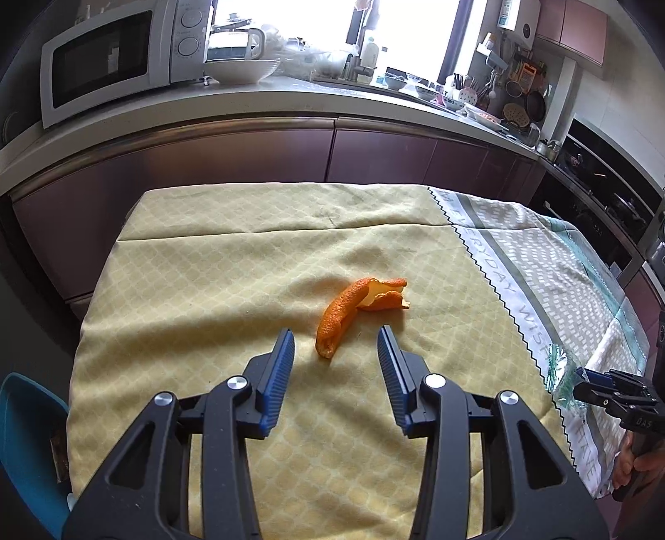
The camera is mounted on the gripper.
> Work out how far the kitchen counter located at x=291, y=108 is from the camera's viewpoint.
It's 39.7 cm away.
> What is the direct line distance between the surface at x=312, y=142 and the yellow tablecloth located at x=200, y=291?
Looks like 41.4 cm.
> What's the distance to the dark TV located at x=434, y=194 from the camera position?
The camera can't see the dark TV from here.
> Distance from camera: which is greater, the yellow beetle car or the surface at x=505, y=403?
I'd need a view that shows the yellow beetle car, and this one doesn't.
> Give me the range from the camera to the white bowl located at x=241, y=69.
I'd say 40.0 cm.
> Find the orange peel and give the pixel.
x=351, y=310
